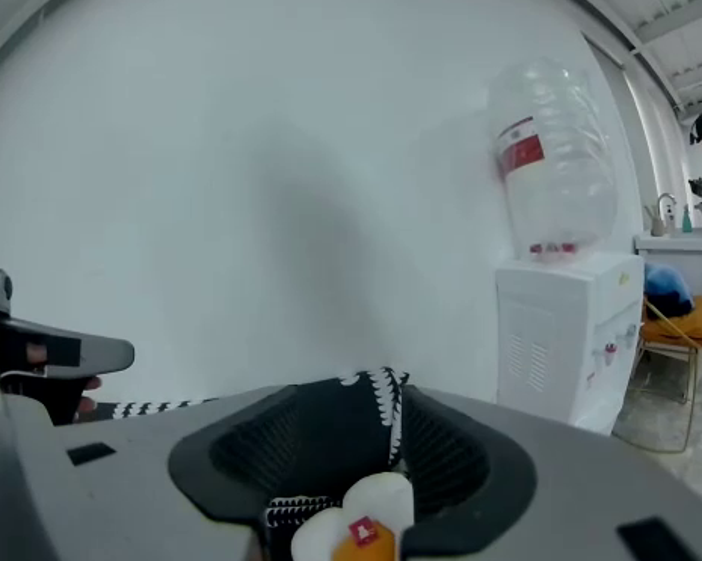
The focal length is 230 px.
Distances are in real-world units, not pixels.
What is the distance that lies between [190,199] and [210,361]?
38.7 centimetres

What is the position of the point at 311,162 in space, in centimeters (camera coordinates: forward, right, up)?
(48.2, -9.0, 27.0)

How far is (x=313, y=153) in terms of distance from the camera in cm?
48.0

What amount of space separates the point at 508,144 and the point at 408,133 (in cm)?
24.8

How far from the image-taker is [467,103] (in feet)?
1.700

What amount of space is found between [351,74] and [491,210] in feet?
1.715

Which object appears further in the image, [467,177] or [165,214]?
[467,177]

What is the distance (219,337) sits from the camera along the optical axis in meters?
0.492

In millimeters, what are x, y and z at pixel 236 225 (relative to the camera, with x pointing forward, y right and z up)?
(472, -257, 122)

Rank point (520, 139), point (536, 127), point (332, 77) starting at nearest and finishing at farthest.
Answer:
point (536, 127), point (520, 139), point (332, 77)

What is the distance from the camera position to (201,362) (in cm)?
49.0

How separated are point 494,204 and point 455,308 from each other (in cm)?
31.3

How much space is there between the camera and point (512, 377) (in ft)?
1.814

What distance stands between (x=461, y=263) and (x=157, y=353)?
817mm

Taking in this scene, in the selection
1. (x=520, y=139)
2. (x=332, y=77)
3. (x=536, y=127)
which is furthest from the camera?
(x=332, y=77)

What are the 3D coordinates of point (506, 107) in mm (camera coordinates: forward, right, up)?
(409, 378, 418)

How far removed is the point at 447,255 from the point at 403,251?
0.121m

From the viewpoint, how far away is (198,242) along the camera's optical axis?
0.462m

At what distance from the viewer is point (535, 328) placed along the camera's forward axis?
457mm

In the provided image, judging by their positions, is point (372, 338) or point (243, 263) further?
point (372, 338)

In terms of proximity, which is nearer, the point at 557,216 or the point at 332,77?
the point at 557,216

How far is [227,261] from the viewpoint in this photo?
478 mm

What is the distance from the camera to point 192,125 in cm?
42.6
